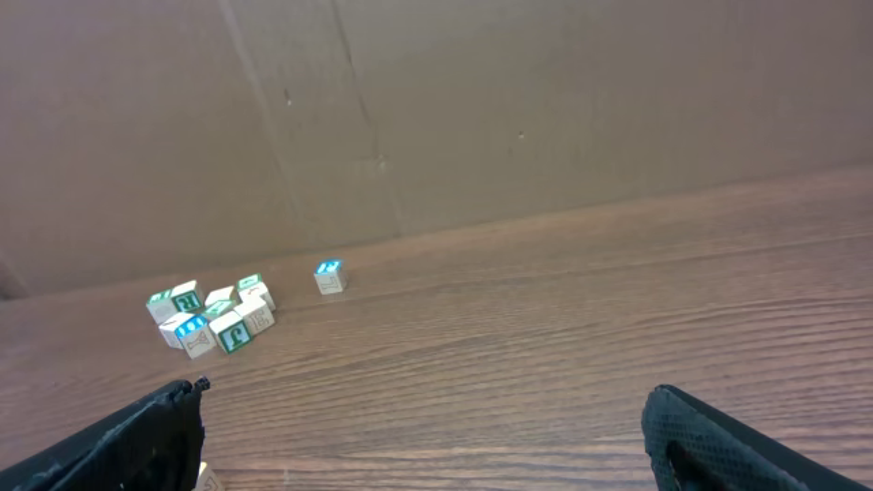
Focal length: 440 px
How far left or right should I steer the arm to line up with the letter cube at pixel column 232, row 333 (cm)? Probably 22.0 centimetres left.
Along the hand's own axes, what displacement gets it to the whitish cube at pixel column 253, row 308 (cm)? Move the gripper 20.3 centimetres left, 20.0 centimetres down and 34.6 centimetres forward.
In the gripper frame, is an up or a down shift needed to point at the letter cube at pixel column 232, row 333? In the gripper's own frame, pointing straight at the letter cube at pixel column 232, row 333 requires the gripper to move down.
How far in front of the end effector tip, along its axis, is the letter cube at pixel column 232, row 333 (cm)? About 32.3 centimetres, forward only.
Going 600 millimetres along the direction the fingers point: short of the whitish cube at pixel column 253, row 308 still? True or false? False.
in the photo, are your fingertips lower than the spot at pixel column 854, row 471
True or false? False.
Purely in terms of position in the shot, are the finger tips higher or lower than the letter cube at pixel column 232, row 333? The finger tips are lower in the shot.
